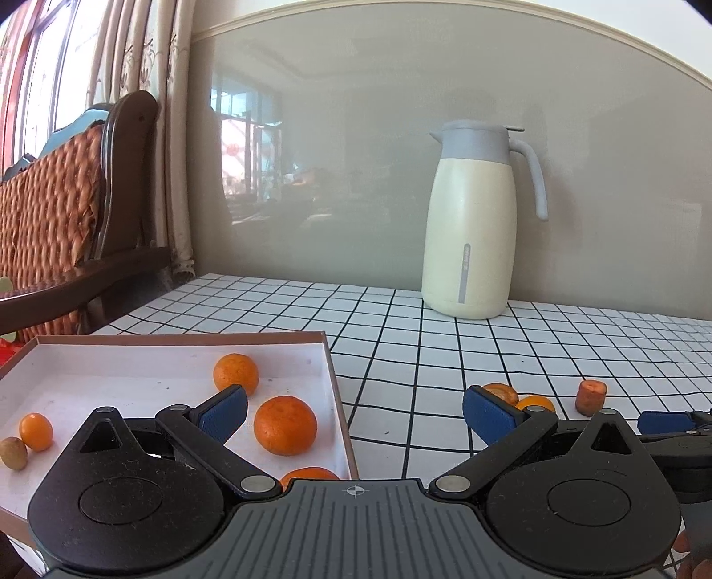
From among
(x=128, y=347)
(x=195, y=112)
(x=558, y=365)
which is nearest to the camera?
(x=128, y=347)

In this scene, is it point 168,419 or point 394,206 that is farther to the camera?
point 394,206

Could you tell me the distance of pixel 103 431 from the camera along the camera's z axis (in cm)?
7.0

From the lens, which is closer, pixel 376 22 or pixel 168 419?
pixel 168 419

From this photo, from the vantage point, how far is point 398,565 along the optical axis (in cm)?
4.0

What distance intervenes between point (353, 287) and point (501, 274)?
0.798 ft

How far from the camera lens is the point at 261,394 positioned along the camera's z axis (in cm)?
26.9

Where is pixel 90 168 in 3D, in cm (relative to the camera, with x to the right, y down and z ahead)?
(-50.8, -26.7, 44.2)

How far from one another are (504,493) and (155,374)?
310 mm

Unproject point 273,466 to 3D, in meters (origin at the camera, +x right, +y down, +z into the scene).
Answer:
(-0.054, 0.105, 0.197)

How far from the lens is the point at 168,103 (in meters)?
0.51

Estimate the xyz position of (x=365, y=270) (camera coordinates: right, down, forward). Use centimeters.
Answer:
(1.7, -6.6, 59.1)

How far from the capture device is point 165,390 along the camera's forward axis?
0.851ft

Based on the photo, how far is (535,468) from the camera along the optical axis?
6.0 cm

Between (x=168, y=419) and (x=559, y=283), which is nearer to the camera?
(x=168, y=419)

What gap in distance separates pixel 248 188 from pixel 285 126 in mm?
138

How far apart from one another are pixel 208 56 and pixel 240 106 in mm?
169

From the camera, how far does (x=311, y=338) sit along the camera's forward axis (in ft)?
0.94

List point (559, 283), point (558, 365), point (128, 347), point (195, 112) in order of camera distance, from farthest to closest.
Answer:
point (195, 112) > point (559, 283) > point (558, 365) > point (128, 347)

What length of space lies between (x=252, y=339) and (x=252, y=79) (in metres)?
0.54

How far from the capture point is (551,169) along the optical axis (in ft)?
1.50

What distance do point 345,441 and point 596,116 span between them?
0.64 meters

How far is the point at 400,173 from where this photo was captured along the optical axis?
1.715ft
